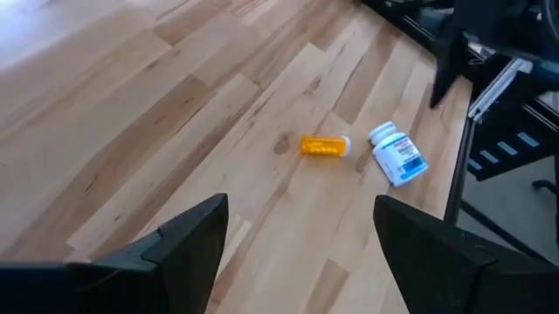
From the middle of the image, which direction, left or right, should a sideways sweep go so that it meets the white bottle located at (398, 157) on its way to the border?
(A) right
(B) left
A
Splitting the image down the middle, would the left piece hold less or more of the white bottle located at (398, 157) than the right piece?
(A) more
(B) less
B
